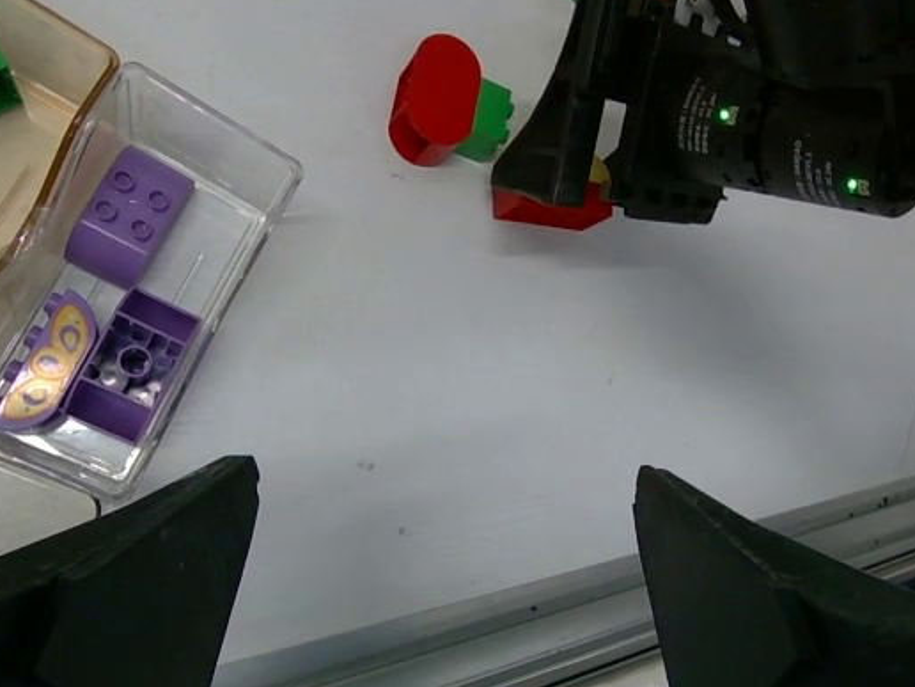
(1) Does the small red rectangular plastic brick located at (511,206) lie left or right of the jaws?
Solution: right
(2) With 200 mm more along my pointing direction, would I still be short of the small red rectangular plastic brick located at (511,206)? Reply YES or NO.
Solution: YES
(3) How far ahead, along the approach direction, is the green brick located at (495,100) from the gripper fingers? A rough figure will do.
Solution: ~0.29 m
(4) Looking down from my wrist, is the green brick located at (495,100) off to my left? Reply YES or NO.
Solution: NO
